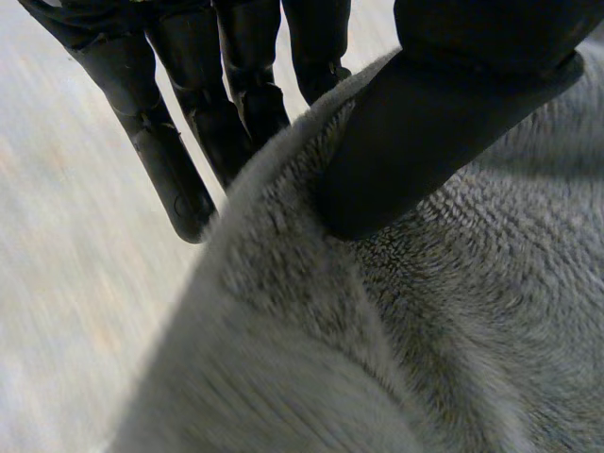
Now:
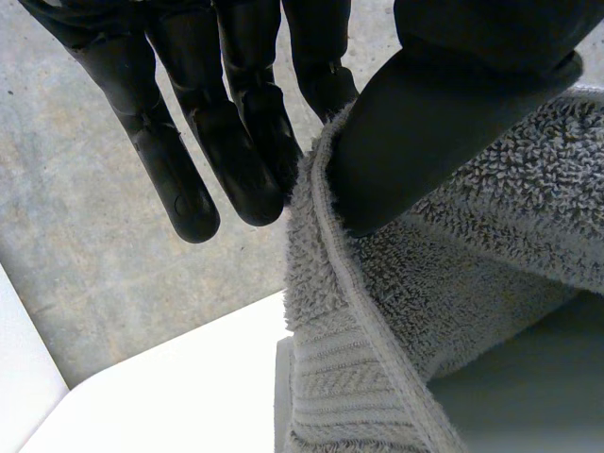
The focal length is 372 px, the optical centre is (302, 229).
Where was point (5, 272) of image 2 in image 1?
out of view
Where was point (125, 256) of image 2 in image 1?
[37, 368]
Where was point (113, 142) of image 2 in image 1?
[13, 230]
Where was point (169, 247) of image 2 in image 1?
[95, 349]
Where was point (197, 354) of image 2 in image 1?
out of view
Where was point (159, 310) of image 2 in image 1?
[86, 428]
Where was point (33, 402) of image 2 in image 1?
out of view
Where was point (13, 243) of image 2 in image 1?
out of view
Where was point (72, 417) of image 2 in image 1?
out of view
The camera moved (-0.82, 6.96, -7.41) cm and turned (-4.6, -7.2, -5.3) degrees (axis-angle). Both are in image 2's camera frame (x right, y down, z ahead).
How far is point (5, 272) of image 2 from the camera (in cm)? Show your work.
Same point in image 1: out of view, so can't triangulate
Depth: about 59.3 cm
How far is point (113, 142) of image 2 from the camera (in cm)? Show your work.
Same point in image 1: (13, 230)
Lens distortion: small
Without the rotation = (13, 230) rotated by (4.6, 7.2, 5.3) degrees = (83, 179)
Disparity in y = 179 - 142 = 37 px
Pixels from centre = 179 - 229 = -50 px
Depth = (focal length * move down - pixels from centre * move ahead) / disparity = (372 * 6.96 - (-50) * (-7.41)) / 37 = (2589.12 - 370.5) / 37 = 2218.62 / 37 = 60.0 cm
